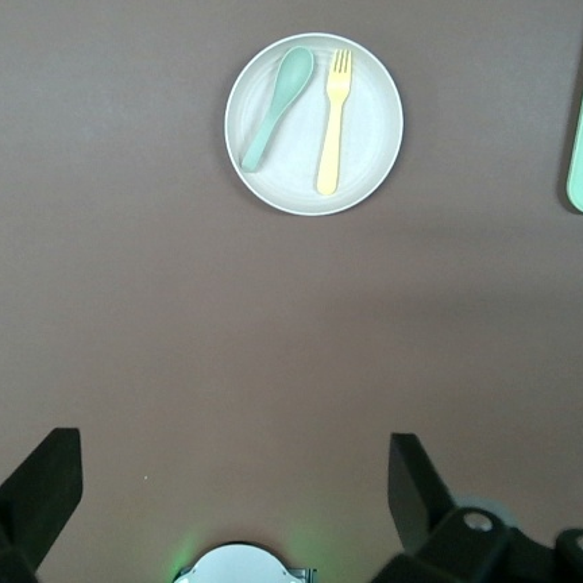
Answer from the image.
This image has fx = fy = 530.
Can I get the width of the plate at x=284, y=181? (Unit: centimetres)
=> Approximately 20.1 cm.
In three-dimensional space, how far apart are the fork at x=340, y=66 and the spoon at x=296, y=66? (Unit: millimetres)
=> That's roughly 51 mm.
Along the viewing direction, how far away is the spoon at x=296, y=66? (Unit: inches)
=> Looks like 22.8 in.
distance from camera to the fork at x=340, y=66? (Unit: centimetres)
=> 58.4 cm, roughly.
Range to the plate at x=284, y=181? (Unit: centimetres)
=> Maybe 62.0 cm.
